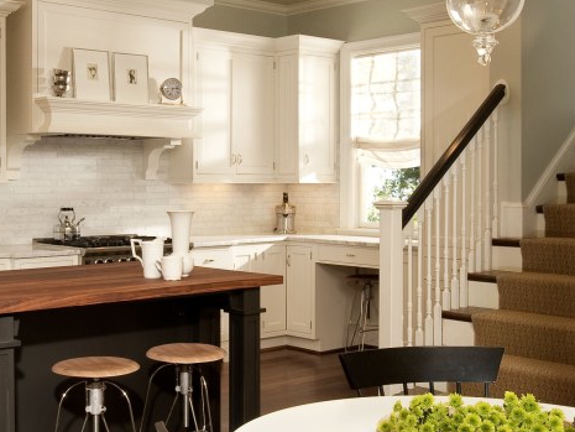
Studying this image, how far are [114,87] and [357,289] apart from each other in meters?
2.66

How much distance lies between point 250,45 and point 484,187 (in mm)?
2626

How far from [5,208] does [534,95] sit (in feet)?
11.7

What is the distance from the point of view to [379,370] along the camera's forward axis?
2993 mm

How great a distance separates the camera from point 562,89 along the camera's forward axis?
6119 mm

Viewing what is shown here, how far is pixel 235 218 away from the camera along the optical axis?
7.92 m

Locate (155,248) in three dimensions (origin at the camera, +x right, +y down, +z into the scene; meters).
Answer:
(-0.59, 0.14, 4.04)

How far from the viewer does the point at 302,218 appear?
8.22 meters

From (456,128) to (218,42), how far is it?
1980 mm

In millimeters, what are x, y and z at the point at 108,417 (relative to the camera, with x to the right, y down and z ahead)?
(-829, 924, 4208)

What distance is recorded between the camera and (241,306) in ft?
14.2

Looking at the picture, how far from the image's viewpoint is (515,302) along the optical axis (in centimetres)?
531

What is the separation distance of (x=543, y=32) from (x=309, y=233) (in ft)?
9.39

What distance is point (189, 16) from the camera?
6805 mm

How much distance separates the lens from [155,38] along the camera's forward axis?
21.5 ft

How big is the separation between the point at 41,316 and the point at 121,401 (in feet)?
2.03

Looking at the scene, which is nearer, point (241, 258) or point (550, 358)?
point (550, 358)

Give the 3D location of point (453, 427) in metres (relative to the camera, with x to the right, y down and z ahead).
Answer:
(0.35, 0.46, 2.09)

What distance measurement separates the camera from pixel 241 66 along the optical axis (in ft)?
24.6

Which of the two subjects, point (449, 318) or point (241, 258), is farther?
point (241, 258)
